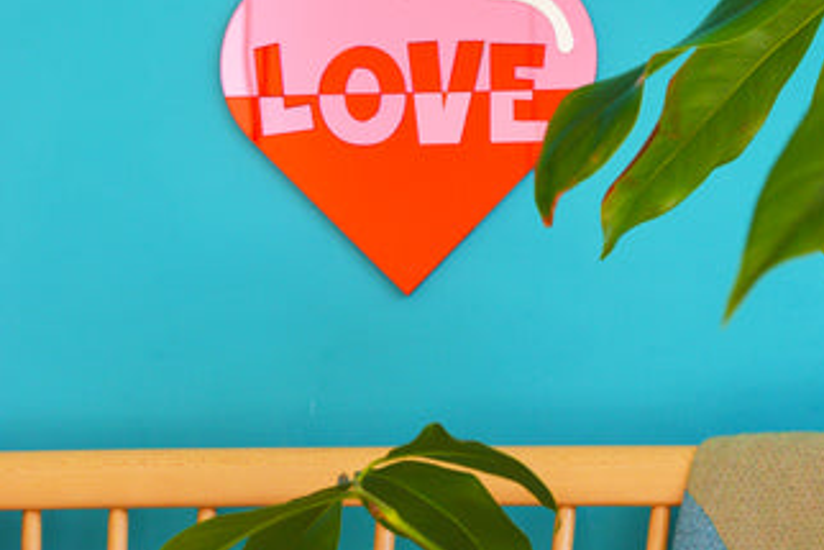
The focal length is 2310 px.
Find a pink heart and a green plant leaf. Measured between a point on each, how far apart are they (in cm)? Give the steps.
Pink heart: at (405, 93), depth ≈ 179.1 cm
Green plant leaf: at (705, 124), depth ≈ 111.3 cm
Gap in the image plane ≈ 20.6 cm
Depth gap = 179.1 − 111.3 = 67.8 cm
Straight-line distance = √(gap in the image plane² + depth gap²) = √(20.6² + 67.8²) = 70.9 cm
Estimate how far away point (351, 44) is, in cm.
179.2
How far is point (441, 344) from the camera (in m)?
1.80
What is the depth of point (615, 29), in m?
1.78
